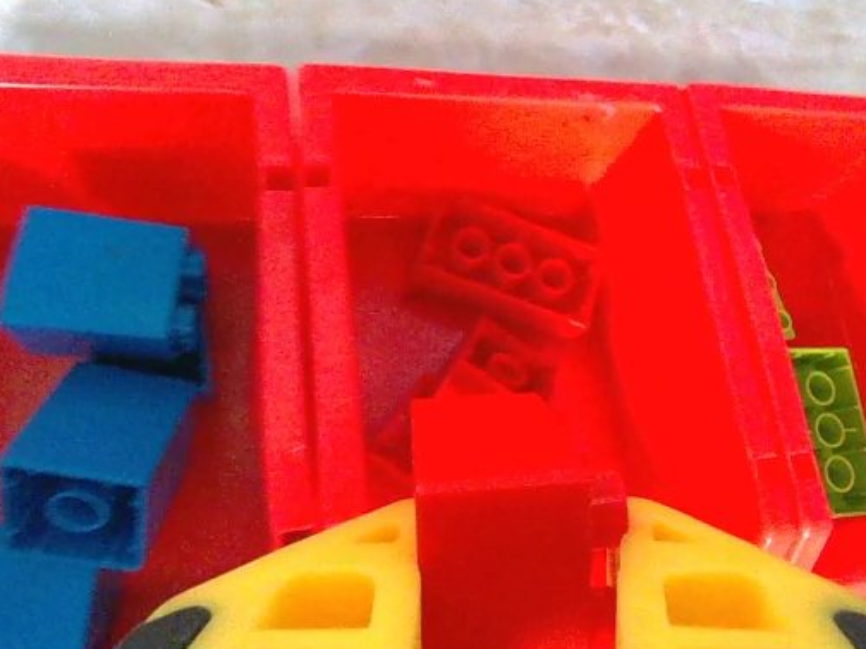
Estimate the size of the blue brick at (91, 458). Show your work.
True span ≈ 4.7 cm
Opposite edges: (72, 554), (110, 366)
Span in the image = √((110 - 72)² + (554 - 366)²) = 192 px
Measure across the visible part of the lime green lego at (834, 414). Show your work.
True span ≈ 6.3 cm
Opposite edges: (818, 349), (859, 514)
Span in the image = √((859 - 818)² + (514 - 349)²) = 170 px
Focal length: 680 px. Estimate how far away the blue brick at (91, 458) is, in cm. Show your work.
Distance from the camera = focal length × true span / span in the image = 680 × 4.7 / 192 = 16.6 cm
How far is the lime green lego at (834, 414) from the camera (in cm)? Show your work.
Distance from the camera = focal length × true span / span in the image = 680 × 6.3 / 170 = 25.2 cm
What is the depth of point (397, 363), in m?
0.239
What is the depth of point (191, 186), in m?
0.211
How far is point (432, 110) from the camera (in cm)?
19.5
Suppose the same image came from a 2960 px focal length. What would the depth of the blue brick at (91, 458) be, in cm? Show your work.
Distance from the camera = focal length × true span / span in the image = 2960 × 4.7 / 192 = 72.5 cm
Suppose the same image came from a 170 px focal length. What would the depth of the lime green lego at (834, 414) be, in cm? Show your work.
Distance from the camera = focal length × true span / span in the image = 170 × 6.3 / 170 = 6.3 cm
